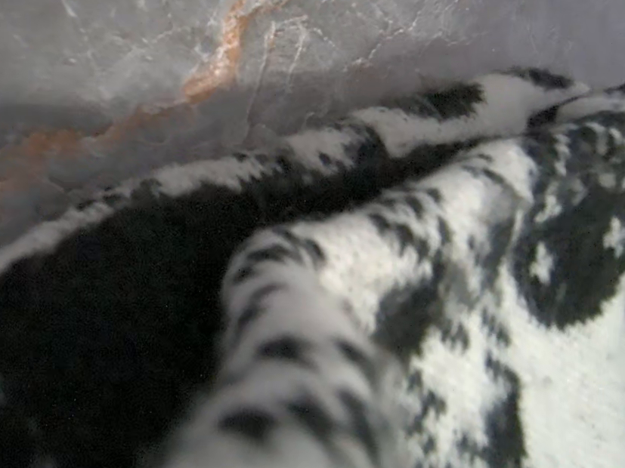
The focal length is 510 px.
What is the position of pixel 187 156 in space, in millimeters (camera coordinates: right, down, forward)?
(-31, -18, 122)

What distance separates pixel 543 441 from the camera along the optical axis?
16.1cm

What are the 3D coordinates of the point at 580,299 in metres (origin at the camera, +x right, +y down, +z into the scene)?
(0.071, 0.016, 0.168)

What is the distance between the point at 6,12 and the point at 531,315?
143mm

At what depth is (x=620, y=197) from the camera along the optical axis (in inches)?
6.73

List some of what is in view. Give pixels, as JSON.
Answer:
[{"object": "scarf", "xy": [351, 340]}]

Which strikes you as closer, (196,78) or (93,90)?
(93,90)

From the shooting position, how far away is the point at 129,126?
0.359 feet

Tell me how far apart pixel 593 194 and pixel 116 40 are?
0.427 ft

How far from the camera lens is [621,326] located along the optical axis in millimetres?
188

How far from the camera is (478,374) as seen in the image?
0.447 feet

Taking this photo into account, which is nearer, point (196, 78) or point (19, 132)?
point (19, 132)

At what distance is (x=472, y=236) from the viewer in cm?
12.1

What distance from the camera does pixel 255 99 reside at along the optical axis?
0.466 ft

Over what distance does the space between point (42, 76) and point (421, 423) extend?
4.11 inches

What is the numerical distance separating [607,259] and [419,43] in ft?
0.315

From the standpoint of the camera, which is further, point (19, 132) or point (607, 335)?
point (607, 335)

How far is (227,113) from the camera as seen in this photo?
133mm
